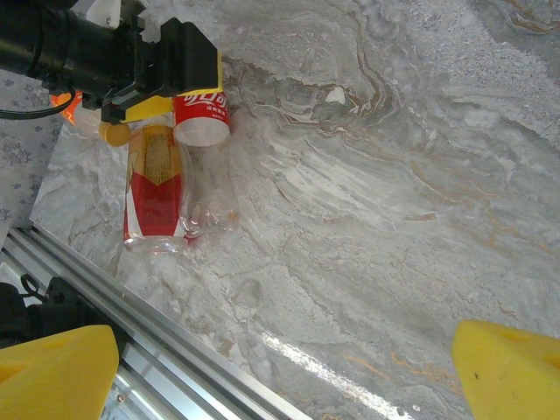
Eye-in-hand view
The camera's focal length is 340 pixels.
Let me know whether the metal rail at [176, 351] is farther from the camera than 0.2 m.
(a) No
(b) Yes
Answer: (b) Yes
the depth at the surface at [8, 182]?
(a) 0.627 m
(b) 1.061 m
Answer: (a) 0.627 m
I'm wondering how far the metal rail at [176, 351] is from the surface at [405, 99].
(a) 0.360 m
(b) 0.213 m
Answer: (a) 0.360 m
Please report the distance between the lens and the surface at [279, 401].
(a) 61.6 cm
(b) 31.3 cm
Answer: (b) 31.3 cm
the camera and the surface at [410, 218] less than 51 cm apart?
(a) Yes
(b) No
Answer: (a) Yes
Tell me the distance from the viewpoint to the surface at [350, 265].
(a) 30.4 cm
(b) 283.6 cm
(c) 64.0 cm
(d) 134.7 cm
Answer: (a) 30.4 cm
